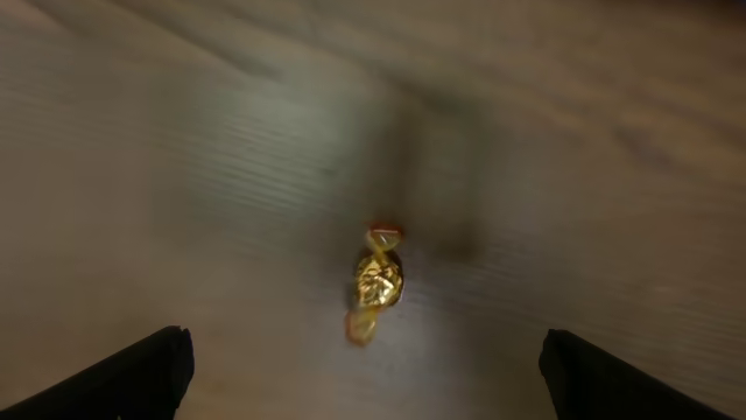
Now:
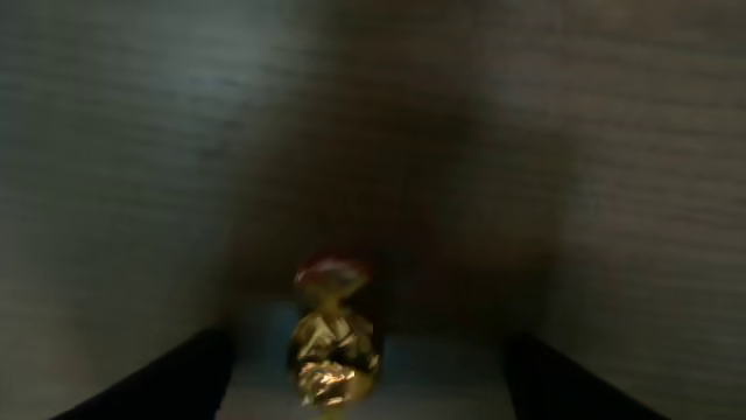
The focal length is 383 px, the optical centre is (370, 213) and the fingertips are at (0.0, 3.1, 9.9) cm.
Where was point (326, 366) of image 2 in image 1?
[377, 278]
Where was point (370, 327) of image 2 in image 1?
[397, 266]
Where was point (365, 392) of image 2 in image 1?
[393, 299]
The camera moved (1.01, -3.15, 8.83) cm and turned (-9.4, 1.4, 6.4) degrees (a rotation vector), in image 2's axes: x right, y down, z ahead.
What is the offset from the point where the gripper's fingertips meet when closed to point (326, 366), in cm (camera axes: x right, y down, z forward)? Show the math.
Match in image 1: (377, 278)
Lens distortion: small
Without the rotation = (377, 278) rotated by (9.4, -1.4, -6.4) degrees = (371, 214)
Shift in y = 214 − 366 = -152 px
Pixels from centre = 214 − 213 = 1 px
Depth = (focal length × move down − pixels from centre × move ahead) / shift = (383 × (-3.15) − 1 × 8.83) / (-152) = (-1206.45 − 8.83) / (-152) = -1215.28 / (-152) = 8.0 cm
Right of the camera = (x − centre x) × depth / focal length = (326 − 370) × 8.0 / 383 = -0.9 cm
Down from the camera = (y − centre y) × depth / focal length = (366 − 213) × 8.0 / 383 = 3.2 cm
Offset = (right, down, depth) − fingertips = (-0.9, 3.2, 8.0) − (0.0, 3.1, 9.9) = (-0.9, 0.1, -1.9) cm
Between the fingers? yes
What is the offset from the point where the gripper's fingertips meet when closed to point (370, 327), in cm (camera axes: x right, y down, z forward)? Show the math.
Match in image 1: (397, 266)
Lens distortion: small
Without the rotation = (397, 266) rotated by (9.4, -1.4, -6.4) degrees = (390, 200)
Shift in y = 200 − 327 = -127 px
Pixels from centre = 200 − 213 = -13 px
Depth = (focal length × move down − pixels from centre × move ahead) / shift = (383 × (-3.15) − (-13) × 8.83) / (-127) = (-1206.45 − (-114.79)) / (-127) = -1091.66 / (-127) = 8.6 cm
Right of the camera = (x − centre x) × depth / focal length = (370 − 370) × 8.6 / 383 = 0.0 cm
Down from the camera = (y − centre y) × depth / focal length = (327 − 213) × 8.6 / 383 = 2.6 cm
Offset = (right, down, depth) − fingertips = (0.0, 2.6, 8.6) − (0.0, 3.1, 9.9) = (0.0, -0.5, -1.3) cm
Between the fingers? maybe
